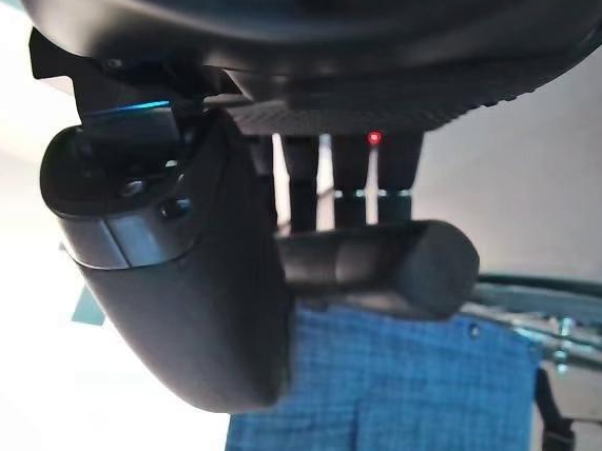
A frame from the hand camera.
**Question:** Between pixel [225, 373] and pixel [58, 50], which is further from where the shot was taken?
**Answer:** pixel [225, 373]

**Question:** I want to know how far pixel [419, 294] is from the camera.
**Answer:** 0.079 metres

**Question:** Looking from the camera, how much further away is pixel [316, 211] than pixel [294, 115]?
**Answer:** 0.065 metres

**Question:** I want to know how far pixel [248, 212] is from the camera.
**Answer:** 0.064 metres

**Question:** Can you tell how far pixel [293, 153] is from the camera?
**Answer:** 0.124 metres

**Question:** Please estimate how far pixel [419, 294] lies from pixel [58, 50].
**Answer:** 0.084 metres

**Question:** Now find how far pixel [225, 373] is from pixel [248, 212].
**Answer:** 0.039 metres

